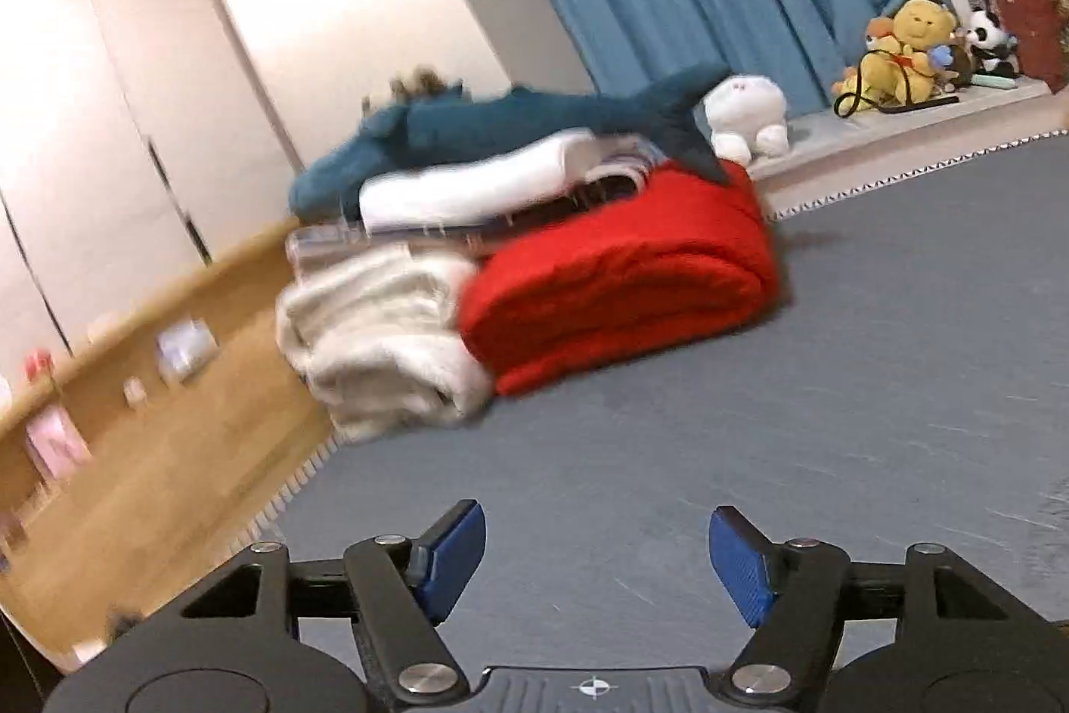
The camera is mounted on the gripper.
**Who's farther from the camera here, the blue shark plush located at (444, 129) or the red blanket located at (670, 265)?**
the blue shark plush

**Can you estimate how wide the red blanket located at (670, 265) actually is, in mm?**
255 millimeters

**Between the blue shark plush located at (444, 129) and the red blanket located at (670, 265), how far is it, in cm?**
59.3 centimeters

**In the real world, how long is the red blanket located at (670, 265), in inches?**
23.2 inches

